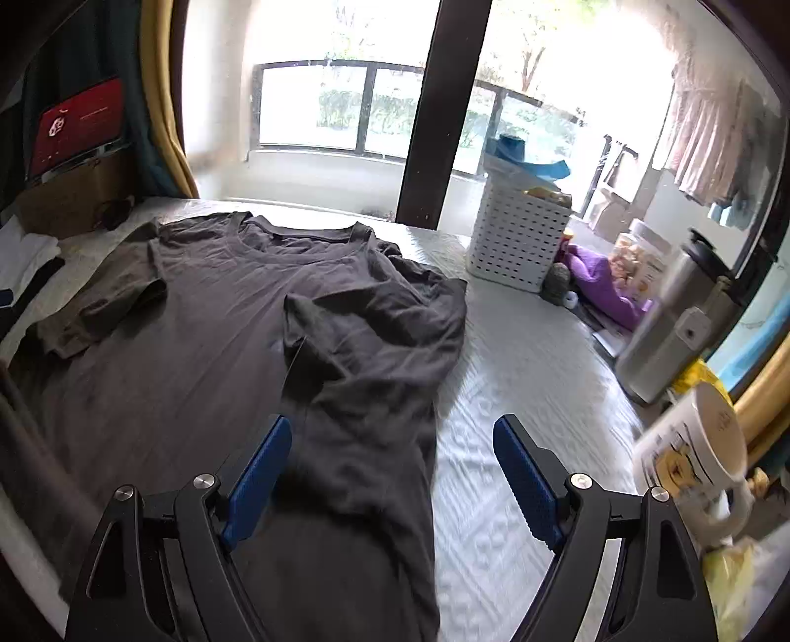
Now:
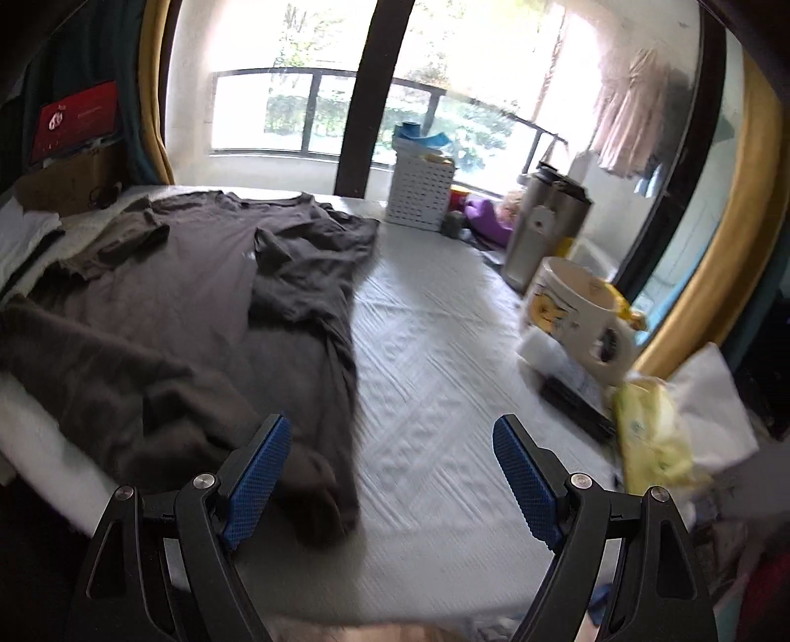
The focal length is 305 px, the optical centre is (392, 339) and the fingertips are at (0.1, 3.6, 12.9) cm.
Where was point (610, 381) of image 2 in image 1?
[709, 544]
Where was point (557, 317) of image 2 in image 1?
[689, 485]
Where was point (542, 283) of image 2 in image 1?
[685, 437]
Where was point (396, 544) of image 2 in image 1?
out of view
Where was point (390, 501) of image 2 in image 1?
out of view
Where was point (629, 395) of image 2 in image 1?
[721, 568]
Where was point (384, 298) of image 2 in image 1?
[479, 443]
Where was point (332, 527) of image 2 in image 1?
out of view
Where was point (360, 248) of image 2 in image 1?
[445, 345]
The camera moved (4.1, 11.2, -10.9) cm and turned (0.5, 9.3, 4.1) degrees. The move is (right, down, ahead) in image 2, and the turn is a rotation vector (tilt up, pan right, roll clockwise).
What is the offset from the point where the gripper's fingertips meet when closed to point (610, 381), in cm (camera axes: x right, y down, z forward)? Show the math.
Same point in image 1: (709, 544)
Lens distortion: too large to triangulate
Estimated depth ≈ 24.5 cm
Right of the camera ≈ 21.8 cm
Down from the camera ≈ 4.2 cm
Offset = (right, down, depth) − fingertips = (21.8, 4.2, 24.5) − (0.1, 3.6, 12.9) = (21.7, 0.6, 11.6) cm
Between the fingers? no
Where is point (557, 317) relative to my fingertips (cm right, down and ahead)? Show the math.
Same point in image 1: (689, 485)
Lens distortion: too large to triangulate
Estimated depth ≈ 26.0 cm
Right of the camera ≈ 15.8 cm
Down from the camera ≈ -2.1 cm
Offset = (right, down, depth) − fingertips = (15.8, -2.1, 26.0) − (0.1, 3.6, 12.9) = (15.7, -5.7, 13.1) cm
Between the fingers? no
